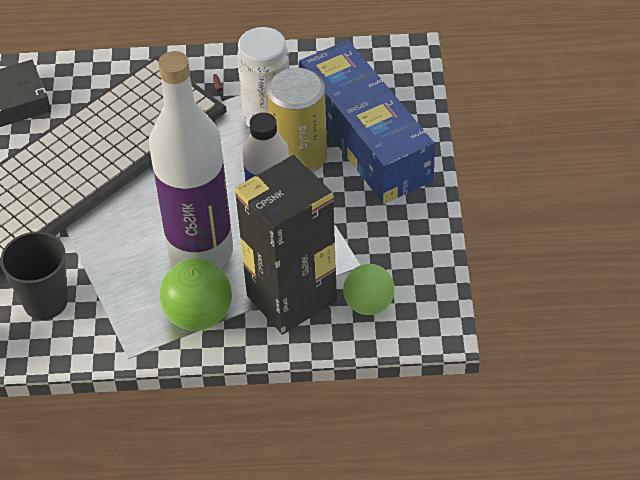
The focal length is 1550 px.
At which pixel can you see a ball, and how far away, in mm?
(368,289), 1686 mm

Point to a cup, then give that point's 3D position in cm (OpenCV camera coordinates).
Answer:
(37, 265), at (-31.6, 2.9, 174.1)

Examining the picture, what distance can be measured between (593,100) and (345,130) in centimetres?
134.9

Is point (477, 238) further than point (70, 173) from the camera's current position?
Yes

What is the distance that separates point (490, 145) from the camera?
3.012m

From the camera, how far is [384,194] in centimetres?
181.3

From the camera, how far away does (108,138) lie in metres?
1.881

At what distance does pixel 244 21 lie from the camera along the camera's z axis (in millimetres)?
3249

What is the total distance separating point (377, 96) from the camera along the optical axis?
184.2cm

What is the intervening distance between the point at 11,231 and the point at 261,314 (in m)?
0.312

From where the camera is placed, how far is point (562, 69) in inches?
123.40

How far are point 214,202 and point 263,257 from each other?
96 millimetres

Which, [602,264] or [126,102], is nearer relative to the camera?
[126,102]

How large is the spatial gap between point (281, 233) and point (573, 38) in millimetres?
1750

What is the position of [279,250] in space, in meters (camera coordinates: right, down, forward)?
(-0.042, 0.011, 1.599)

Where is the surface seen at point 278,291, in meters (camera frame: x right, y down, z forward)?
(-0.044, 0.055, 1.649)

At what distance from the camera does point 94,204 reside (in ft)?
6.002

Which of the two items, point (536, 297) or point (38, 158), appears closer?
point (38, 158)

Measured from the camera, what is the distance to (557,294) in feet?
9.131
